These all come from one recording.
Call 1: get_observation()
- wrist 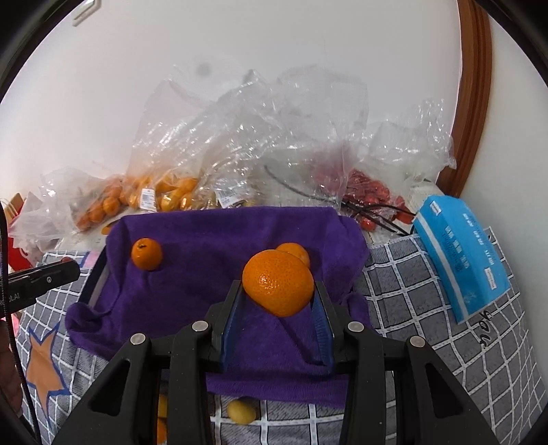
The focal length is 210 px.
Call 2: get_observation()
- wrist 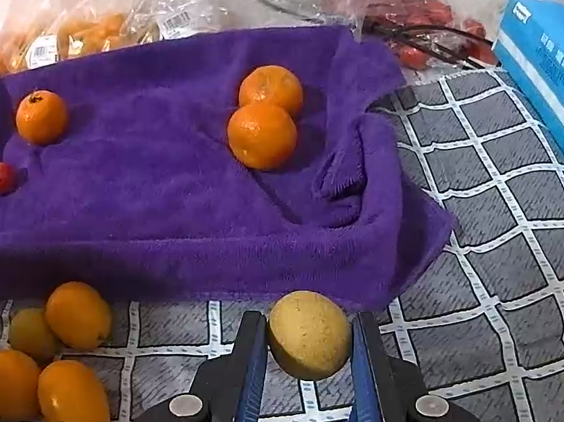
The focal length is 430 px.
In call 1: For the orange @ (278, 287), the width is 3.9 centimeters.
